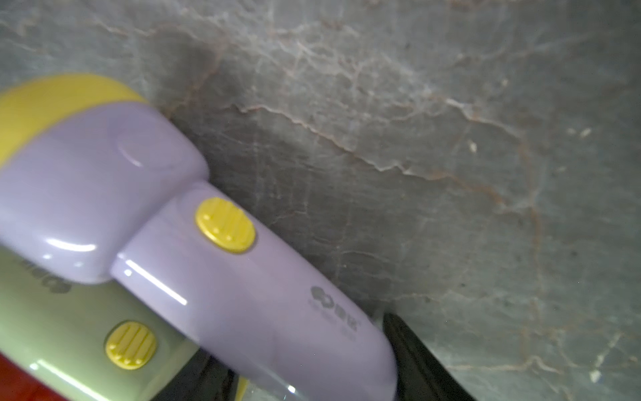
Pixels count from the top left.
Operator: how far is the lilac flashlight at (208, 260) off the gripper centerline, left or right? Report lengths in cm.
Robot: left by 2.6
Operator: How far do you have to raise or lower the gripper, in its own frame, to point straight at the lilac flashlight at (208, 260)? Report lengths in cm.
Robot: up by 5.1
